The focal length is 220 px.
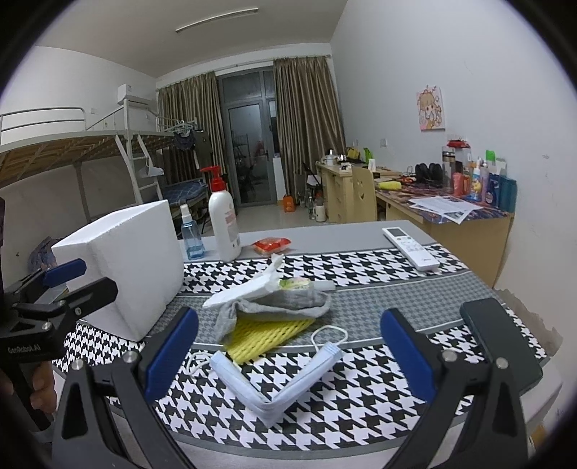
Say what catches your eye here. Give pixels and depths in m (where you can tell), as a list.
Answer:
- yellow mesh (267, 334)
- white foam sheet (245, 290): 0.247 m
- folded face mask (268, 410): 0.132 m
- table (346, 230): 0.549 m
- houndstooth cloth (361, 263): 0.398 m
- grey sock (278, 305)

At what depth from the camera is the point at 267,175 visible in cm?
393.0

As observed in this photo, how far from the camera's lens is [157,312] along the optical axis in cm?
29.1

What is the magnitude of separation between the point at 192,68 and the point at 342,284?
15.294 ft

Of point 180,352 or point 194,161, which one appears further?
point 194,161

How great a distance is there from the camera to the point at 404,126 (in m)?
1.457

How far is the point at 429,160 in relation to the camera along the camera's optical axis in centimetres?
124.5

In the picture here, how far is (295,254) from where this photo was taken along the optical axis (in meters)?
0.461

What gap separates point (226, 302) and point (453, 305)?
0.315m

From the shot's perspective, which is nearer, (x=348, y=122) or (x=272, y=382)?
(x=272, y=382)

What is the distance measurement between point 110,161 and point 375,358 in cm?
353.5

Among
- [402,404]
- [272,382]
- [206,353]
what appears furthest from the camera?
[206,353]

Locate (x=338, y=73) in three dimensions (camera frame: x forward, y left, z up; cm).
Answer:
(280.5, -83.0, 289.0)

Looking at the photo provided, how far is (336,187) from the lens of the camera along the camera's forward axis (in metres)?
2.075

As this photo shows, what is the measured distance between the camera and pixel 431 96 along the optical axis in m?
0.980

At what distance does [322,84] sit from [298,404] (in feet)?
13.714

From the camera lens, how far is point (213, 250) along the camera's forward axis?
522 mm

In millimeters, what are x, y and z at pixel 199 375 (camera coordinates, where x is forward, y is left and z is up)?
(203, 101, -146)
